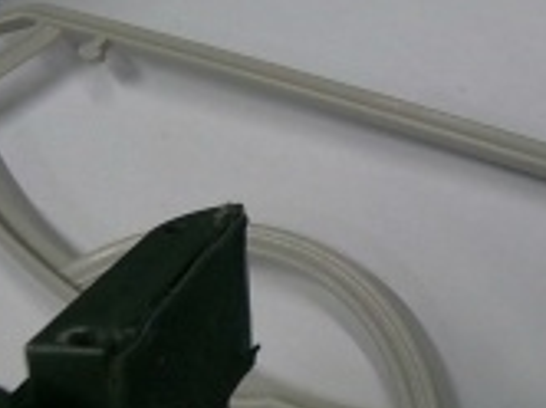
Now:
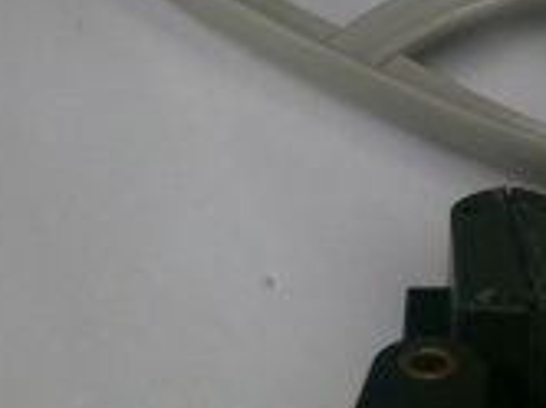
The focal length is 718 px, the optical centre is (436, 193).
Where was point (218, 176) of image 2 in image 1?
hidden
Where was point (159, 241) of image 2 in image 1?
hidden
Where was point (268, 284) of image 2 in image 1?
hidden
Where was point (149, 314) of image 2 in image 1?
hidden
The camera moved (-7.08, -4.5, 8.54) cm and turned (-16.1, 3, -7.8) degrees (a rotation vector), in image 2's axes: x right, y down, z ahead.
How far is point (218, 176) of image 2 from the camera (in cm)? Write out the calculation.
Same point in image 1: hidden, so can't triangulate
Depth by eye ≈ 12.2 cm
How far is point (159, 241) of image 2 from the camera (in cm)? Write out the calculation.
Same point in image 1: hidden, so can't triangulate
Depth by eye ≈ 11.8 cm
